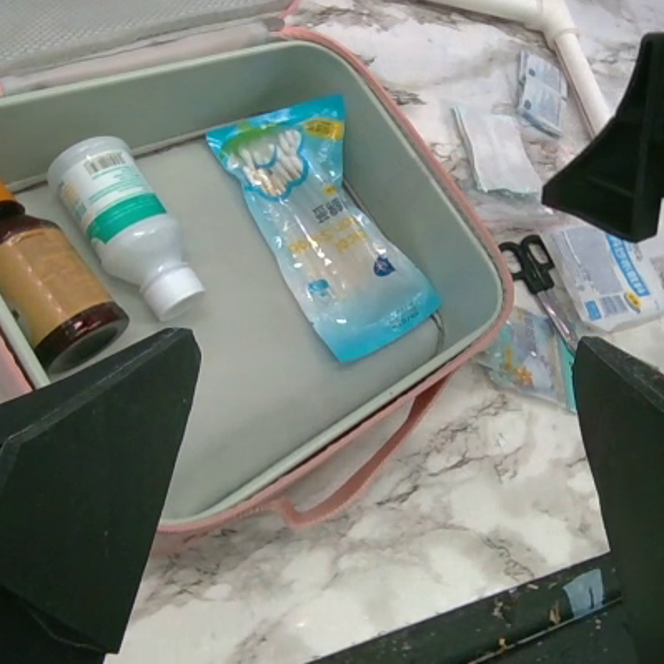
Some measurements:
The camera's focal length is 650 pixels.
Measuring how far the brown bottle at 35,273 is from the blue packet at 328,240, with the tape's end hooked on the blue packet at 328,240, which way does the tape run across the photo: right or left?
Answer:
Left.
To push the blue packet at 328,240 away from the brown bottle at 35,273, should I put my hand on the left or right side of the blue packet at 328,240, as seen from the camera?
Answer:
Left.
